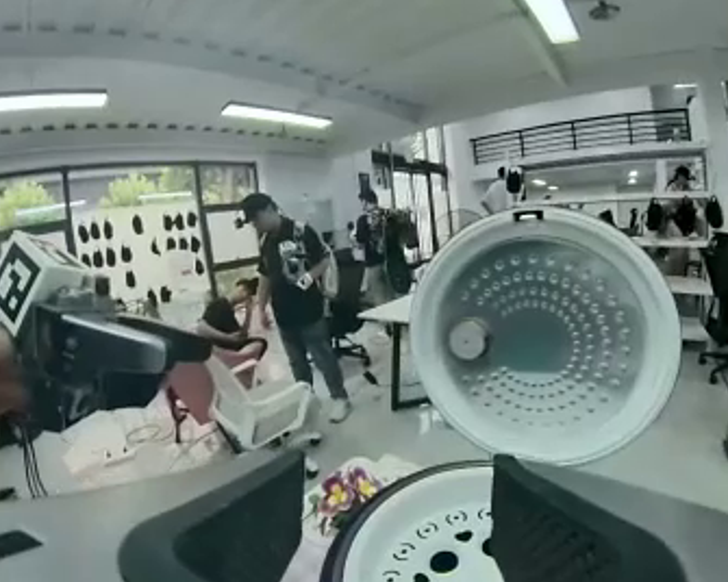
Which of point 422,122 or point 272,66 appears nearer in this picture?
point 272,66

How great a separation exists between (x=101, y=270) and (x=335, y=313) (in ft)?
9.843

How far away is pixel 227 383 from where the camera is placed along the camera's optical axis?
1527mm

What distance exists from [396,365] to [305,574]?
71.97 inches

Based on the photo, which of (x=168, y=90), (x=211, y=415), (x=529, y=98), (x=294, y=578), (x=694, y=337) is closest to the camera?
(x=294, y=578)

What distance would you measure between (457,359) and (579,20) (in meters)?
3.137

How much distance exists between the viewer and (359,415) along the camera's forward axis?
2204mm

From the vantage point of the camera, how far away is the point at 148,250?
389.2cm

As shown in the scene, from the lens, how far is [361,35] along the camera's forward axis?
2.312 metres

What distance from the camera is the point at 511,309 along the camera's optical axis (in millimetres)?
308

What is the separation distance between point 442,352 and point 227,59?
10.040 ft

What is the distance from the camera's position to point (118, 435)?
2.270 m

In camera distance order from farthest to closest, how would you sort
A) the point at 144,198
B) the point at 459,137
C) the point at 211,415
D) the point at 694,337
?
1. the point at 459,137
2. the point at 144,198
3. the point at 694,337
4. the point at 211,415

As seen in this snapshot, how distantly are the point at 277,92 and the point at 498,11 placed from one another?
84.26 inches

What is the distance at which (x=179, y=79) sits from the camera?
2.358 metres

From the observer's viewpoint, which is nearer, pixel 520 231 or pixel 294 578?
pixel 520 231

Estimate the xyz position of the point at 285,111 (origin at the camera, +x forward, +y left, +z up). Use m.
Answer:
(2.977, 0.787, 1.741)

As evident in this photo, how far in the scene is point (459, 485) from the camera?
0.305 metres

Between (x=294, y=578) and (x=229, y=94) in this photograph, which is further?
(x=229, y=94)

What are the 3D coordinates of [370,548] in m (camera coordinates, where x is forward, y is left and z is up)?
(0.248, -0.001, -0.230)

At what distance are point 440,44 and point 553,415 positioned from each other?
3215mm

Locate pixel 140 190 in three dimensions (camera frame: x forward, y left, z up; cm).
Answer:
(372.5, 285.2, 127.5)

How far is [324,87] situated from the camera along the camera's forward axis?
3.078 metres
